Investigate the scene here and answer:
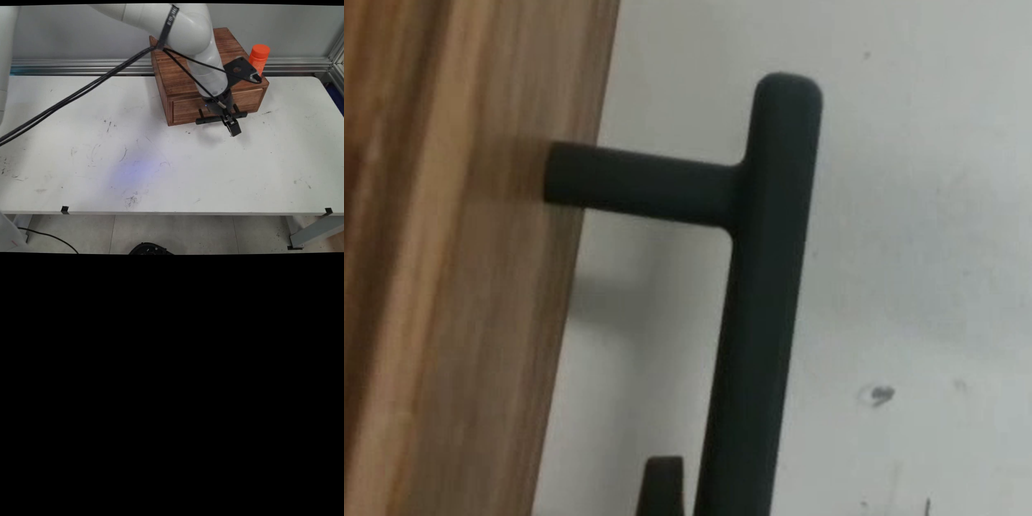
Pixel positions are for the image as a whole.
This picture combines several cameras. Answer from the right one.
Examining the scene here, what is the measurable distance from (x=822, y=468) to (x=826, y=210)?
0.072m

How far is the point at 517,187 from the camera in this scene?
184 mm

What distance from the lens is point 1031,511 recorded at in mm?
260

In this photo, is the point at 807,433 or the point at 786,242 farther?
the point at 807,433

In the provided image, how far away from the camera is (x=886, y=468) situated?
26.5 cm

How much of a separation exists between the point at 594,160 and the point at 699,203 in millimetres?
24

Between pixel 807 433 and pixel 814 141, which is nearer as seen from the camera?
pixel 814 141

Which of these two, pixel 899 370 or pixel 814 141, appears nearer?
pixel 814 141

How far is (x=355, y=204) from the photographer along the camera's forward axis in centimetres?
13.6

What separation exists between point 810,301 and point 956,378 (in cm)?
4.5

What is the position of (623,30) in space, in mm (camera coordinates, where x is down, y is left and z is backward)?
(-66, 18, -293)

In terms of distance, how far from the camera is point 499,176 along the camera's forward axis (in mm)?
169

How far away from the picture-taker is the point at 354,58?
140mm

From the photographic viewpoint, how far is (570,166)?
21.3 centimetres

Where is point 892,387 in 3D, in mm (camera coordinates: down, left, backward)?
(35, -56, -269)

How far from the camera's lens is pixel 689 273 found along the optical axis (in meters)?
0.278

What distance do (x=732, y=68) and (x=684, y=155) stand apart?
1.15 inches
